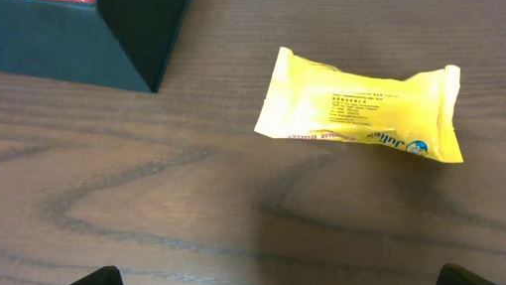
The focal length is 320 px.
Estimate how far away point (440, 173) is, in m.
0.210
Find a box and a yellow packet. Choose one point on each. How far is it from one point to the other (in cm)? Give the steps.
Box: at (97, 41), depth ≈ 18.8 cm
Yellow packet: at (327, 104), depth ≈ 20.3 cm
Gap in the image plane ≈ 14.2 cm
Depth gap = 20.3 - 18.8 = 1.5 cm
Distance = √(gap in the image plane² + depth gap²) = √(14.2² + 1.5²) = 14.3 cm
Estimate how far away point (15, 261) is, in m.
0.196
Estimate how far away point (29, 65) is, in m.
0.228
